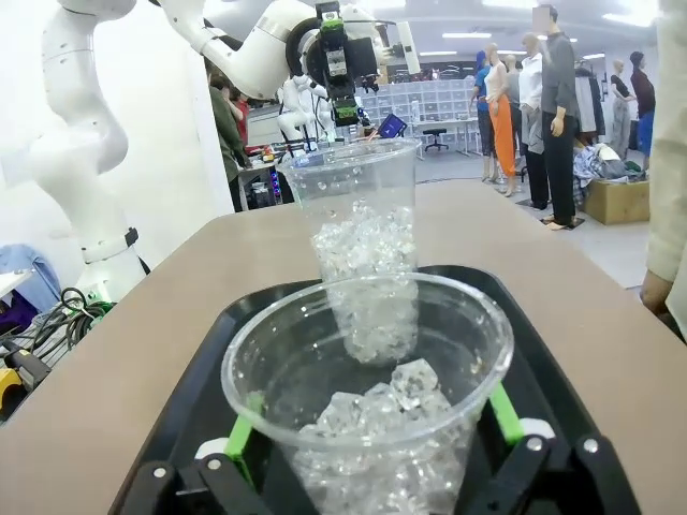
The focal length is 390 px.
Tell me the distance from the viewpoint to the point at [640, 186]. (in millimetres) Approximately 2559 mm.
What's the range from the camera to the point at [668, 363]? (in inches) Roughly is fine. Depth: 8 in.
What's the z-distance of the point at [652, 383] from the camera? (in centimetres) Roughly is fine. Its depth is about 19 cm.
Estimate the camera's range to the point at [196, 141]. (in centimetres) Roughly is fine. It's 152 cm away.
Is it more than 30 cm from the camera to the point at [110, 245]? Yep
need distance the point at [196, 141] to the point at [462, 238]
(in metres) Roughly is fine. It's about 1.40 m.
